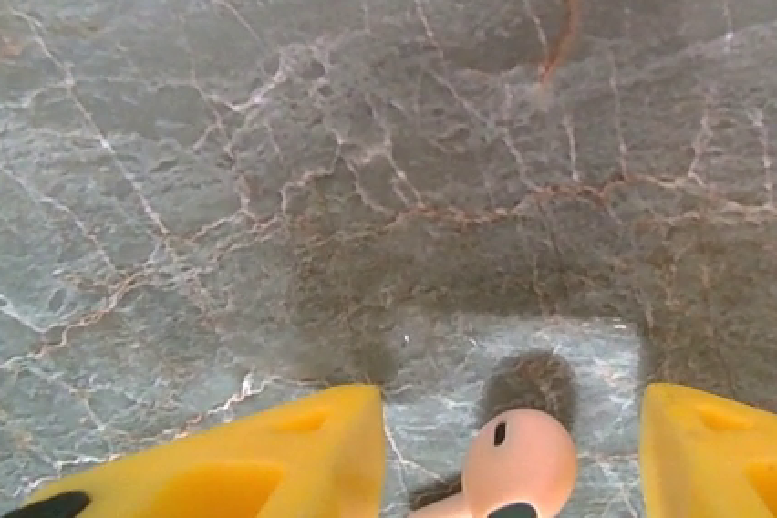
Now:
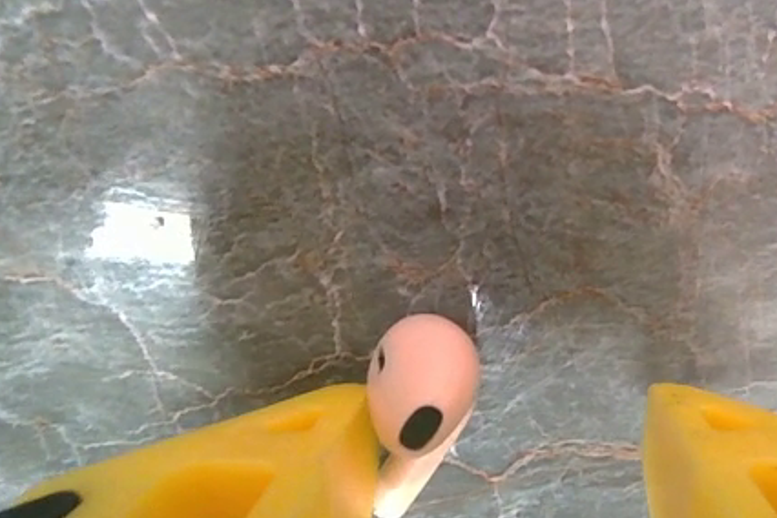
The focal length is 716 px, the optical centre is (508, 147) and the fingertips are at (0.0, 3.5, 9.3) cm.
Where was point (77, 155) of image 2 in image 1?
[342, 285]
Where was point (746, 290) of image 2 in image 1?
out of view
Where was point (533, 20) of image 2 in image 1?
[731, 160]
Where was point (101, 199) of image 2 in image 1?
[360, 320]
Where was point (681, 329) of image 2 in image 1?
out of view
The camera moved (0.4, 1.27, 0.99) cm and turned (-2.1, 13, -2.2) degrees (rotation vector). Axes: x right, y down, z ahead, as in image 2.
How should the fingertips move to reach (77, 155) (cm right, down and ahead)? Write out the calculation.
Match in image 1: (342, 285)
Lens distortion: small
Without the rotation = (342, 285) rotated by (2.1, -13, 2.2) degrees = (154, 258)
Parallax in y = 258 - 155 = 103 px
Pixels from centre = 258 - 147 = 111 px
Depth = (focal length · move down - pixels from centre · move ahead) / parallax = (716 · 1.27 - 111 · 0.99) / 103 = (909.32 - 109.89) / 103 = 799.43 / 103 = 7.8 cm
Right of the camera = (x - centre x) · depth / focal length = (77 - 508) · 7.8 / 716 = -4.7 cm
Down from the camera = (y - centre y) · depth / focal length = (155 - 147) · 7.8 / 716 = 0.1 cm
From the fingertips = (right, down, depth) - fingertips = (-4.7, 0.1, 7.8) - (0.0, 3.5, 9.3) = (-4.7, -3.4, -1.5) cm
Would the fingertips close on that exact spot? no
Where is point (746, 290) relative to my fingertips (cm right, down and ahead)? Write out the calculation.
Match in image 1: out of view, so can't triangulate
Depth by eye ≈ 9.5 cm
Right of the camera = (x - centre x) · depth / focal length = (746 - 508) · 9.5 / 716 = 3.2 cm
Down from the camera = (y - centre y) · depth / focal length = (290 - 147) · 9.5 / 716 = 1.9 cm
From the fingertips = (right, down, depth) - fingertips = (3.2, 1.9, 9.5) - (0.0, 3.5, 9.3) = (3.2, -1.6, 0.2) cm
Would the fingertips close on that exact spot? maybe
